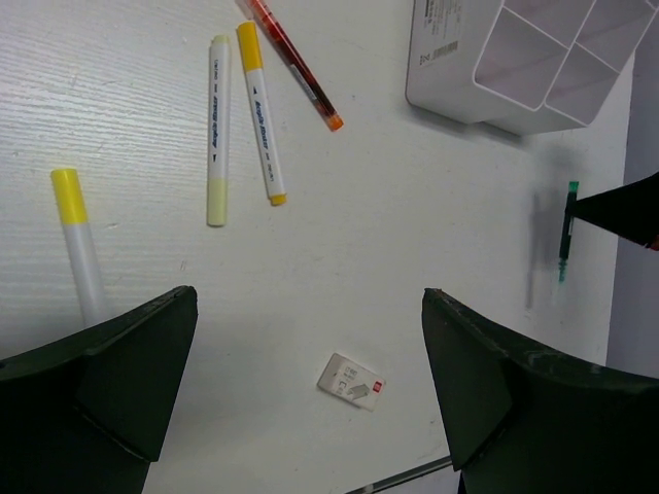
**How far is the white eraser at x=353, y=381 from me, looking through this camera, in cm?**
Approximately 33.1 centimetres.

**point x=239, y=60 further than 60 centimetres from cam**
No.

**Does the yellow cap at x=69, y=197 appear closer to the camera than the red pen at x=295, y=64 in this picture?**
Yes.

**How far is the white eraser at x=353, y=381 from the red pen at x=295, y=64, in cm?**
Approximately 24.9 centimetres.

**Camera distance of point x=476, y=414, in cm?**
Approximately 9.6 centimetres.

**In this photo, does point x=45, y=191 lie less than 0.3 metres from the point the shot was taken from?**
Yes.

